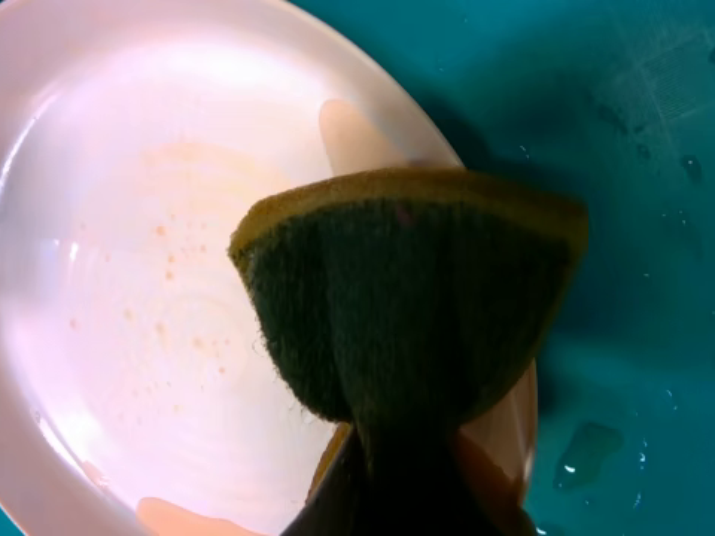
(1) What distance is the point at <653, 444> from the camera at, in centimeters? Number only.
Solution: 11.2
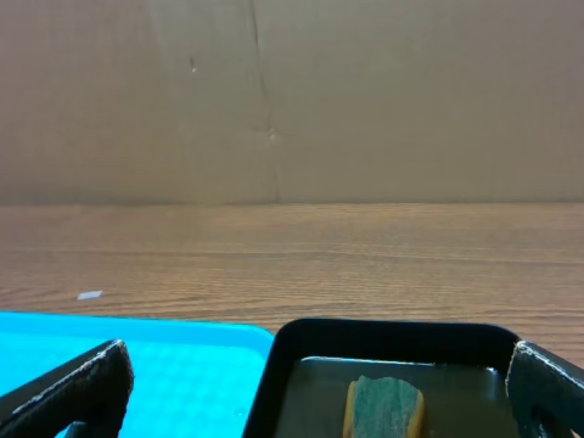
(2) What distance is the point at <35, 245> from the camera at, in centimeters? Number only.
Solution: 62.2
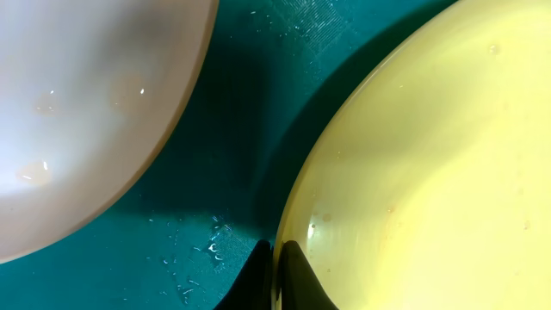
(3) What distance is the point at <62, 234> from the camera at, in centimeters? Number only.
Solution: 9.6
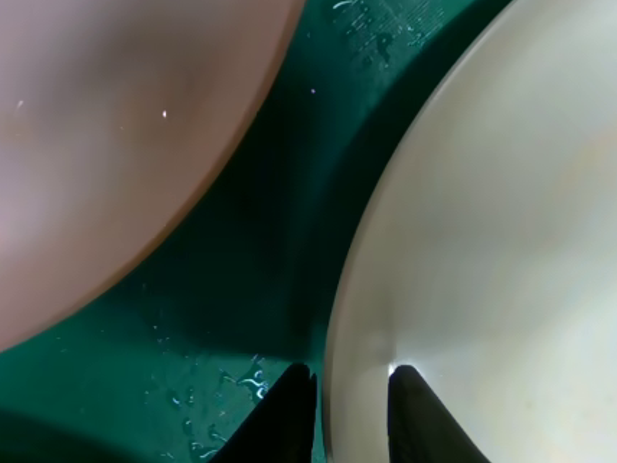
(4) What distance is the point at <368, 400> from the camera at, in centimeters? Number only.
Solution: 10.2
